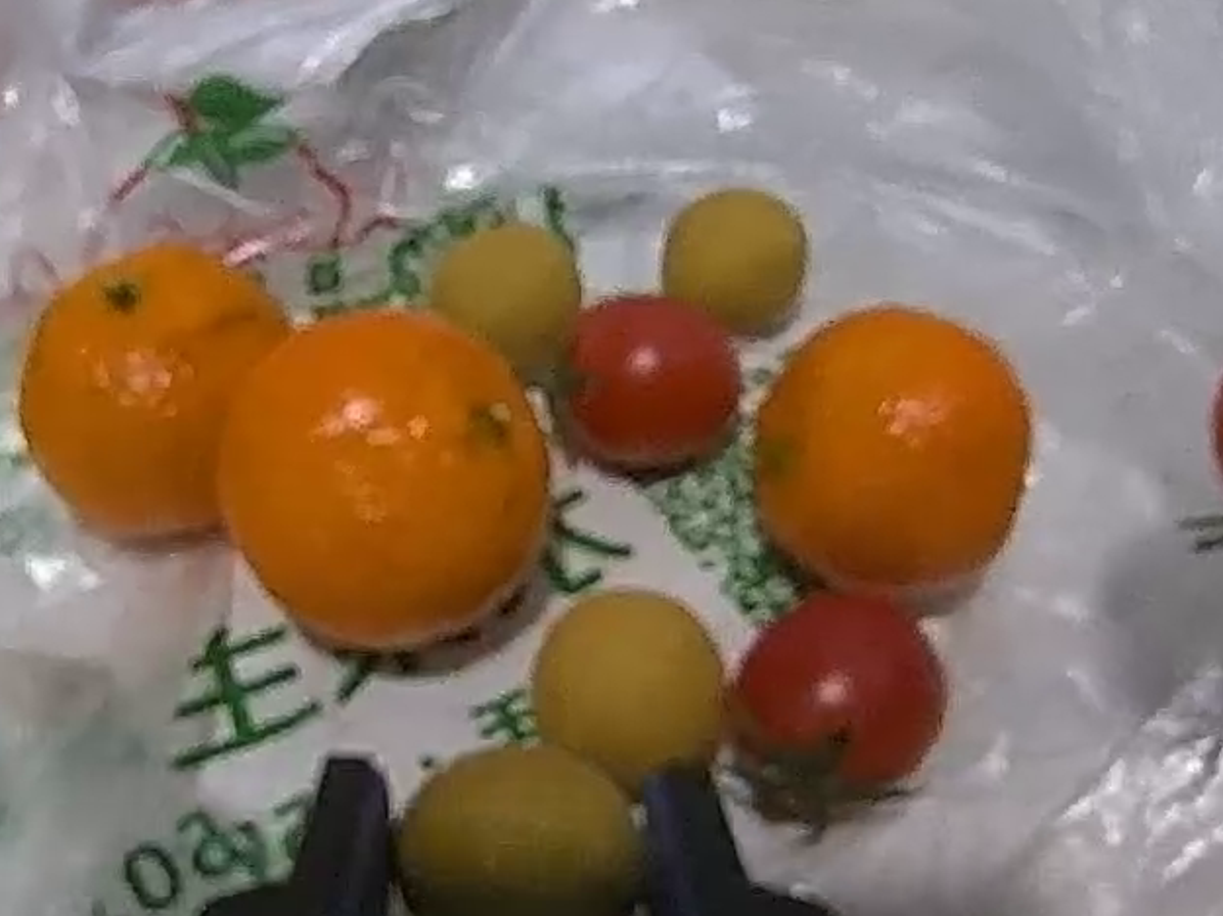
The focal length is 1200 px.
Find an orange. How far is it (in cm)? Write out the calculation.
Pixel: (378, 451)
Edges: (384, 312), (384, 650)
Size in the image = 650 - 312 = 338 px
Actual size ≈ 4.3 cm
Depth = focal length × actual size / size in the image = 1200 × 4.3 / 338 = 15.3 cm
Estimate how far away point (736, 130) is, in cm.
22.3
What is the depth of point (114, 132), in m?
0.203
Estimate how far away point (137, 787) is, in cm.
15.4
